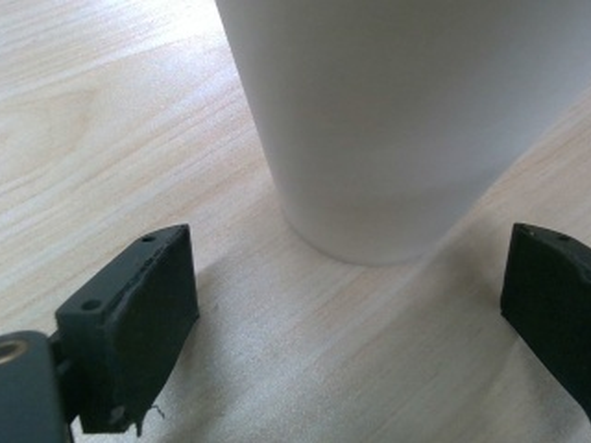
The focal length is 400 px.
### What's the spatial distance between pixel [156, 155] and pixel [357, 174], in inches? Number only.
3.3

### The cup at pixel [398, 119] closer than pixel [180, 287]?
Yes.

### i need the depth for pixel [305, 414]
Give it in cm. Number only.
9.4

